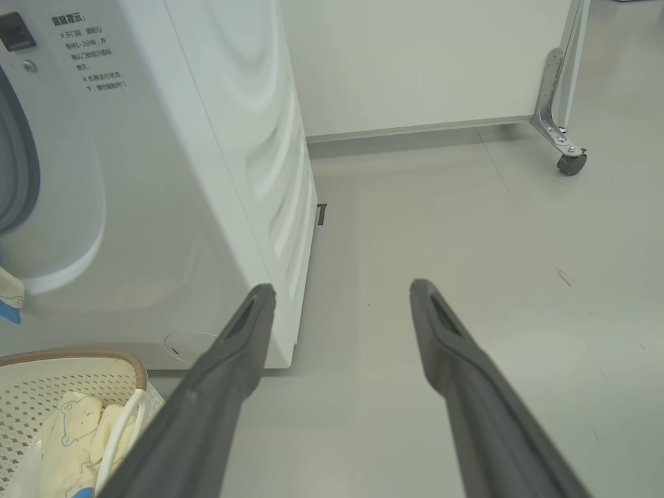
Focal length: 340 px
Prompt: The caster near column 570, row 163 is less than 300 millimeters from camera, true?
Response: No.

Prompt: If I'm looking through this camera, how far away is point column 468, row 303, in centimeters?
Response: I'd estimate 55.9 centimeters.

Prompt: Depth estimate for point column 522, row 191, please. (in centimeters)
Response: It's roughly 75.5 centimeters from the lens.

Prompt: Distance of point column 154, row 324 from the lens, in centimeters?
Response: That's 42.7 centimeters.

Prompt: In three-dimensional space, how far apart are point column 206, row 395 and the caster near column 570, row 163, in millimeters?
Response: Best guess: 928 millimeters.

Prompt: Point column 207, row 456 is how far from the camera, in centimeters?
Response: I'd say 6.2 centimeters.

